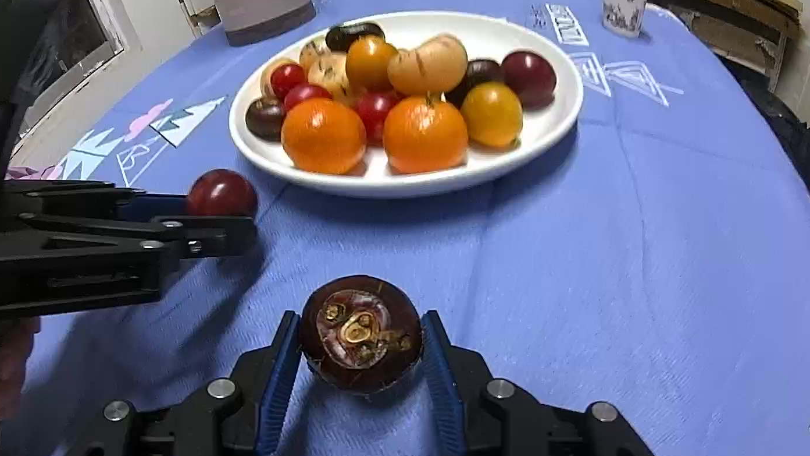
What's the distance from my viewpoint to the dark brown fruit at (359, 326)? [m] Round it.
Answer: 0.11
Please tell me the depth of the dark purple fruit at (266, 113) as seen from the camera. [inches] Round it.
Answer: 9
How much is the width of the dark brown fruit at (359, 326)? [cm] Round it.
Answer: 4
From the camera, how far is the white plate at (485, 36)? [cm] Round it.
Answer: 28
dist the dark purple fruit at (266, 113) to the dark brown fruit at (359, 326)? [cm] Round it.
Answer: 18
